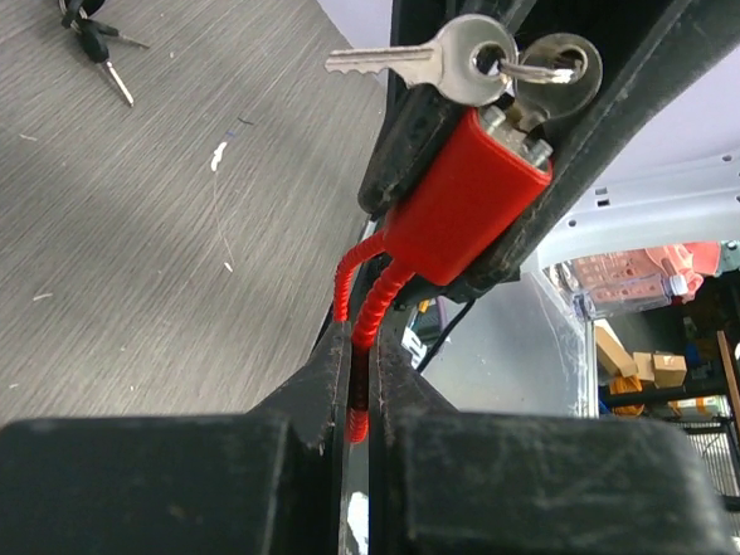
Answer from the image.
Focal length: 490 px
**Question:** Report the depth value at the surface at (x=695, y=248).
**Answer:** Approx. 80.1 cm

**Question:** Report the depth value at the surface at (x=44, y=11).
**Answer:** Approx. 31.0 cm

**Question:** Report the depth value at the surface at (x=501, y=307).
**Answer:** Approx. 68.0 cm

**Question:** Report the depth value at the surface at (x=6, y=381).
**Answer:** Approx. 24.2 cm

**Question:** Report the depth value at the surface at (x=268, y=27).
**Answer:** Approx. 47.7 cm

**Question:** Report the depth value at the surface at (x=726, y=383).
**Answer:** Approx. 257.4 cm

